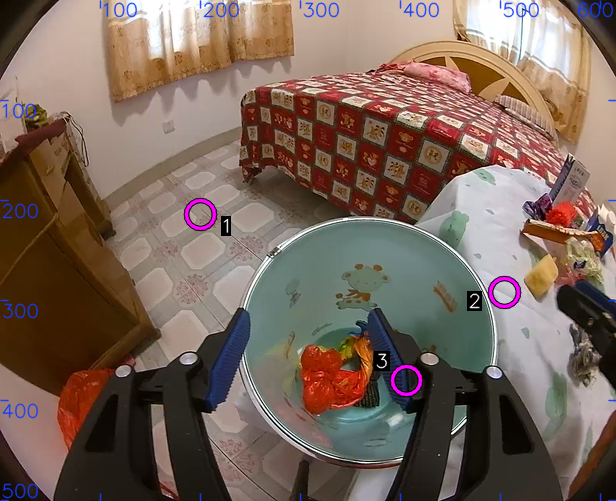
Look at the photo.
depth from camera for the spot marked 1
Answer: 1180 mm
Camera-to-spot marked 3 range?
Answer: 66 mm
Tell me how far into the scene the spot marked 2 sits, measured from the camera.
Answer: 167 mm
